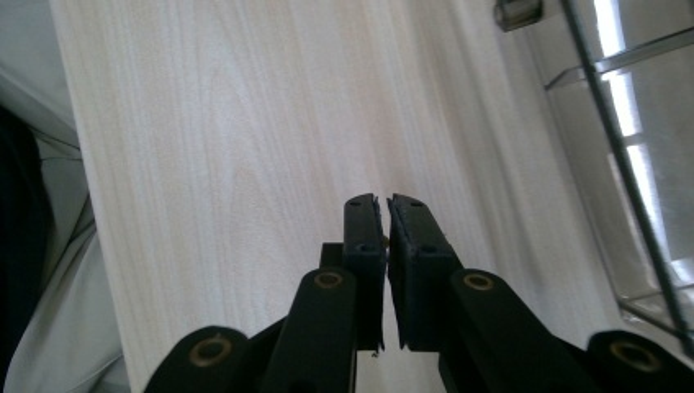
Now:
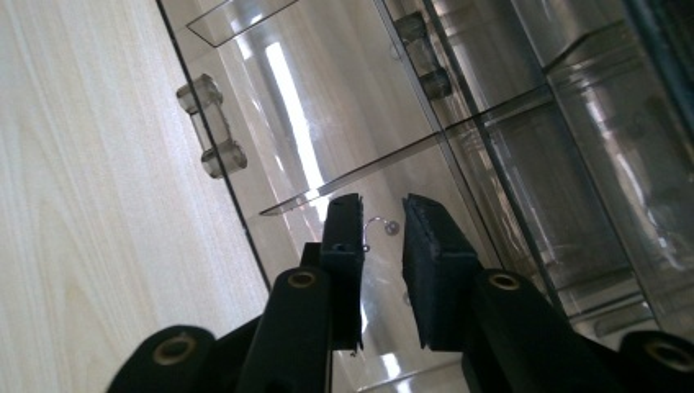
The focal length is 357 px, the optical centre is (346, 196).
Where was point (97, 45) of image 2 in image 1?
out of view
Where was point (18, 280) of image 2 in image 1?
[180, 156]
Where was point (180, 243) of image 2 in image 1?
[375, 131]
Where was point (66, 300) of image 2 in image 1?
[233, 183]
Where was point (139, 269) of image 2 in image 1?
[324, 156]
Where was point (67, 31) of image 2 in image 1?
out of view
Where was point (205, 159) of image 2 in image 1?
[506, 1]
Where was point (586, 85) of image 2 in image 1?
out of view
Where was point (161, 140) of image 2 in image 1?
[361, 15]
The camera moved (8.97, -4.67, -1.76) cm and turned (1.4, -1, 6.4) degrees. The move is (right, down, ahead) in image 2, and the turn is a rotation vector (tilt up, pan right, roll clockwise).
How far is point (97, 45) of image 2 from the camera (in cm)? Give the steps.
Match in image 1: out of view, so can't triangulate
Depth by eye ~ 17.6 cm
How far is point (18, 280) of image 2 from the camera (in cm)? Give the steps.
Match in image 1: (180, 156)
Lens distortion: small
Without the rotation = (180, 156) rotated by (-1.4, 1, -6.4) degrees = (185, 183)
Disparity in x = 185 - 18 = 167 px
Pixels from centre = 185 - 346 = -161 px
Depth = (focal length * move right - pixels from centre * move ahead) / disparity = (357 * 8.97 - (-161) * (-1.76)) / 167 = (3202.29 - 283.36) / 167 = 2918.93 / 167 = 17.5 cm
